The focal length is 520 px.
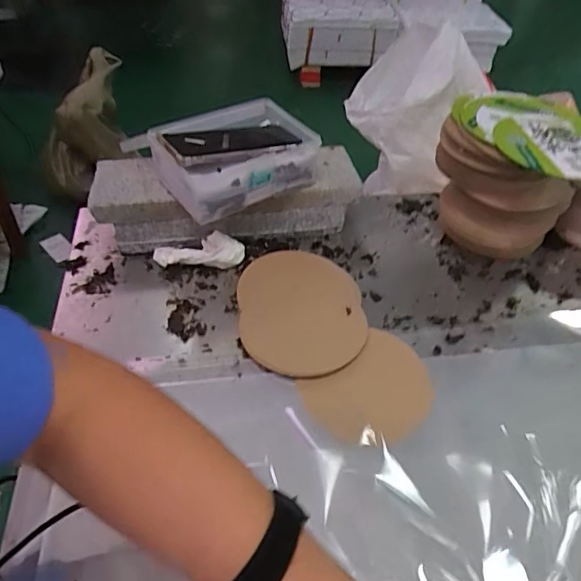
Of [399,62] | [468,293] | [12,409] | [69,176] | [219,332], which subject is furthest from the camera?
[69,176]

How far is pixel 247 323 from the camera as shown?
0.605 meters

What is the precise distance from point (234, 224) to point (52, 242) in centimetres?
113.5

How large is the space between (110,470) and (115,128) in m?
1.452

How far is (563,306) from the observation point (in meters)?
0.654

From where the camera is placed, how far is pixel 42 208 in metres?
1.666

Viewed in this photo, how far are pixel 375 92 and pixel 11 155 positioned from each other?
1153 mm

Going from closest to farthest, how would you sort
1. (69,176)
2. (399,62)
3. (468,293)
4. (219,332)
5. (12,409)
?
(12,409) < (219,332) < (468,293) < (399,62) < (69,176)

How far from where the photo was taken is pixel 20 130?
1633mm

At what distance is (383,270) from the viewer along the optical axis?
68.7 centimetres

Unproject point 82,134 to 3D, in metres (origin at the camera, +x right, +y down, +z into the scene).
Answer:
(-0.631, -0.473, 1.567)

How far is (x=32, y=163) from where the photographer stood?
1.656 meters

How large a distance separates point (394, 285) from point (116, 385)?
438mm

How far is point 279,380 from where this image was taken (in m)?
0.551

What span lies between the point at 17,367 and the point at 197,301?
1.225ft

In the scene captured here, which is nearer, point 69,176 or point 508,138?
point 508,138

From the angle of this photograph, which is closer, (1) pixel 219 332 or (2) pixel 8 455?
(2) pixel 8 455

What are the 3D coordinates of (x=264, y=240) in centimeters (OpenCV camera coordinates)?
(-3.5, -6.7, 69.6)

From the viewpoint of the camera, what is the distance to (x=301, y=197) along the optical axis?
0.676 meters

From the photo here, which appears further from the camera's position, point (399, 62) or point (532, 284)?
point (399, 62)

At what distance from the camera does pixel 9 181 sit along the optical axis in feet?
5.382

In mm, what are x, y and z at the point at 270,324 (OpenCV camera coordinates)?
(-23, 39, 602)

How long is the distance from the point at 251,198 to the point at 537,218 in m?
0.364
